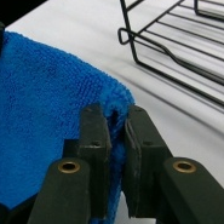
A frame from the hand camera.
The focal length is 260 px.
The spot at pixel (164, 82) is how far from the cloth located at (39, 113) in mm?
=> 157 mm
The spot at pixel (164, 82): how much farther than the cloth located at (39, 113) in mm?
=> 122 mm
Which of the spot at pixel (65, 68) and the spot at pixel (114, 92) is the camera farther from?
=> the spot at pixel (65, 68)
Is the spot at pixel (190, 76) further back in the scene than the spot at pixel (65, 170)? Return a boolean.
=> true
